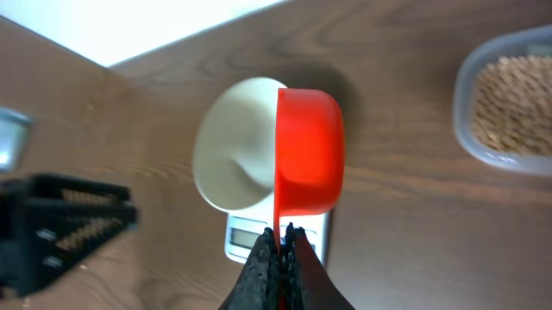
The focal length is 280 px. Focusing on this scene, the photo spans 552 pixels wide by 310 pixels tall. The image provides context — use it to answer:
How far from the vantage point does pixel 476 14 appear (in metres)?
0.33

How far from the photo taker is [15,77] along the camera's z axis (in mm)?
753

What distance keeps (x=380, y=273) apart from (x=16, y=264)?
32.1cm

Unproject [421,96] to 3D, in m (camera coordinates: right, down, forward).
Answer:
(0.178, -0.068, 0.334)

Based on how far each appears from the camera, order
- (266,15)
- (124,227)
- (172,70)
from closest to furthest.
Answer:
1. (124,227)
2. (266,15)
3. (172,70)

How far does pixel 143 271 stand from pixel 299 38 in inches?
20.27

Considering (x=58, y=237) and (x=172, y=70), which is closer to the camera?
(x=58, y=237)

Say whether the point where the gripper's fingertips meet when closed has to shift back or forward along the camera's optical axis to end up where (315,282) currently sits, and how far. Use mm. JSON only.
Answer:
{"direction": "back", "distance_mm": 32}

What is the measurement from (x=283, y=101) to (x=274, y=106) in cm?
27.5

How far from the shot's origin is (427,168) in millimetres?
310

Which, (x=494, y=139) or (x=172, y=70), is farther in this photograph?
(x=172, y=70)

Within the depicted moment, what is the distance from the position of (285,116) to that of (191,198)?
45.2 centimetres

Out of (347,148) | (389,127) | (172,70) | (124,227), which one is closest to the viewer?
(124,227)

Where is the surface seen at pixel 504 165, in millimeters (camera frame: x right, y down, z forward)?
(184, 10, 220)

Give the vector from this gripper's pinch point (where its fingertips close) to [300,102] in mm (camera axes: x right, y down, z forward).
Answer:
(10, -53, 6)

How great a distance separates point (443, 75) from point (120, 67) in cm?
87.9

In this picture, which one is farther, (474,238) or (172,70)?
(172,70)

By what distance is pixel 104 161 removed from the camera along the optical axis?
0.74 m

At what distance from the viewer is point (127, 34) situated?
0.72 m

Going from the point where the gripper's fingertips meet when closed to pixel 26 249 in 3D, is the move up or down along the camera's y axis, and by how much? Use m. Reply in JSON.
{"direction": "down", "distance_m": 0.030}

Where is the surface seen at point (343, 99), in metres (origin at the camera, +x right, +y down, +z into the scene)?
(0.099, -0.076, 0.392)

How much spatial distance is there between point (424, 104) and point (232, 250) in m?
0.32

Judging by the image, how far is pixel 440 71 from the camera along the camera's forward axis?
330 millimetres

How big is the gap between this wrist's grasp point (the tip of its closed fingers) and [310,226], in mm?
261

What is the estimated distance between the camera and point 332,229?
34.9cm

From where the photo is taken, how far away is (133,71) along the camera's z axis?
0.80 metres

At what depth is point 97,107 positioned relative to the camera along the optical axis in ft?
2.88
